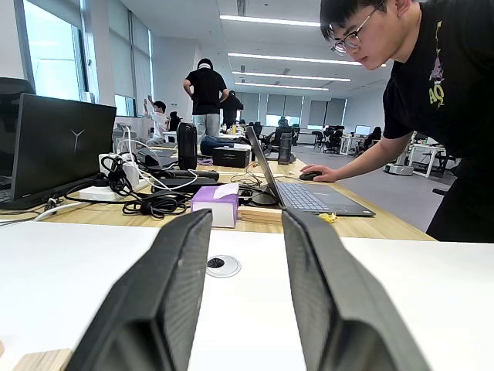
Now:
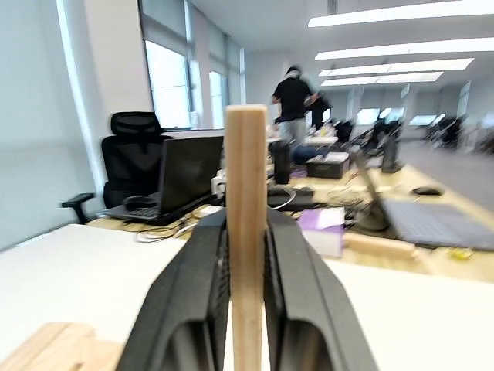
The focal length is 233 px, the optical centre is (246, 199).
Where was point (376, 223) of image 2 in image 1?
[267, 200]
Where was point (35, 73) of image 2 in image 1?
out of view
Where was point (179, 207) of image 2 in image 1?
[48, 188]
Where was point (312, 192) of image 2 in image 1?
[216, 176]
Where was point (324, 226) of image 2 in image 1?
[219, 197]
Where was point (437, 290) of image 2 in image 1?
hidden
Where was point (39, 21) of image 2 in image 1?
out of view
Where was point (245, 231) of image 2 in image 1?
moved
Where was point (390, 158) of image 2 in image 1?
[286, 151]
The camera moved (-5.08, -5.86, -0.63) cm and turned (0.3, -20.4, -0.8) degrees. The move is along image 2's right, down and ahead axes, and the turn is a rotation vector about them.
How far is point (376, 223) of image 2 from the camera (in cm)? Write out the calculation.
In image 1: (267, 200)
Lens distortion: small
With the camera's turn undone = (267, 200) rotated by (-0.3, 20.4, 0.8) degrees = (357, 202)
Parallax in y = 202 − 223 = -21 px
Pixels from centre = 202 − 199 = 3 px
Depth = (focal length × move down − pixels from centre × move ahead) ÷ parallax = (233 × (-5.86) − 3 × (-0.63)) ÷ (-21) = (-1365.38 − (-1.89)) ÷ (-21) = -1363.49 ÷ (-21) = 64.9 cm
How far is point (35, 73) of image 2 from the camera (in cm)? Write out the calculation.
In image 1: out of view, so can't triangulate
Depth ≈ 144.3 cm
